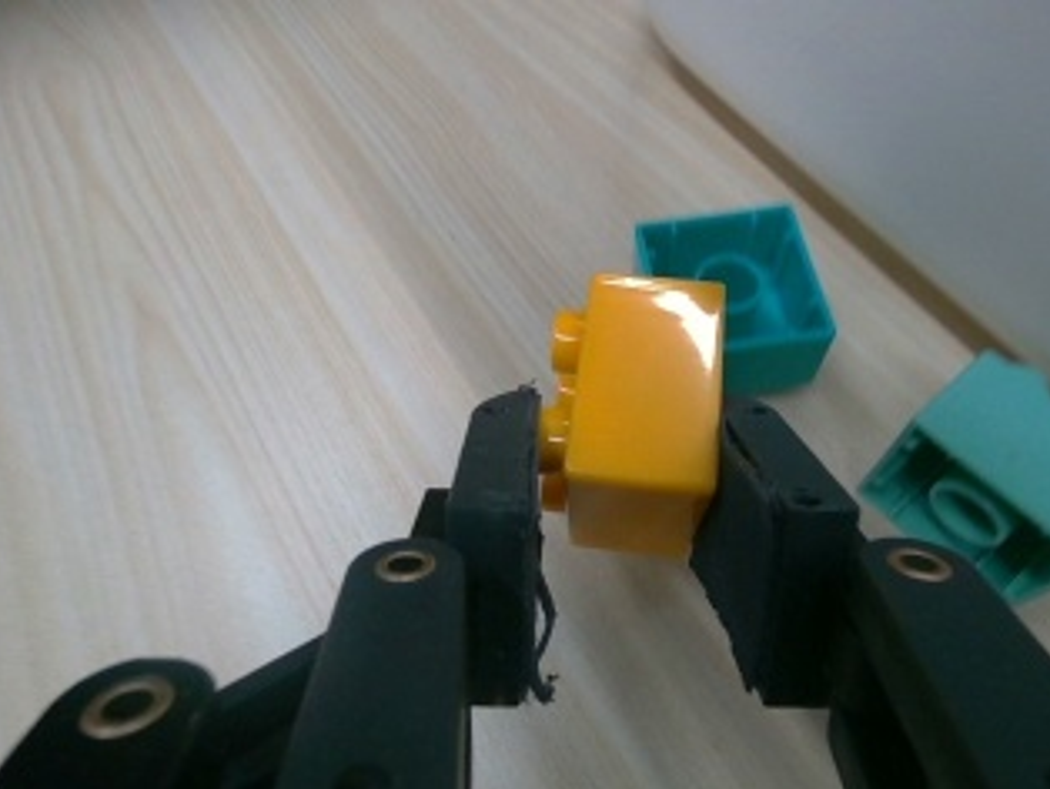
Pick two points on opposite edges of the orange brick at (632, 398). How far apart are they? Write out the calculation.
Physical span ≈ 3.6 cm
Edges: (622, 550), (640, 280)
Span in pixels = sqrt((640 - 622)^2 + (550 - 280)^2) = 271 px
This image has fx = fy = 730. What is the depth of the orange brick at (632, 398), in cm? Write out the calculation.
Distance = focal length * physical span / span in pixels = 730 * 3.6 / 271 = 9.7 cm
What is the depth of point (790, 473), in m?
0.079
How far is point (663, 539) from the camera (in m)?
0.096
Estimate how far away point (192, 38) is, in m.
0.223
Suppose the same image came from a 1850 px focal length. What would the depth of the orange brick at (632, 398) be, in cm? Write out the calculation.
Distance = focal length * physical span / span in pixels = 1850 * 3.6 / 271 = 24.6 cm
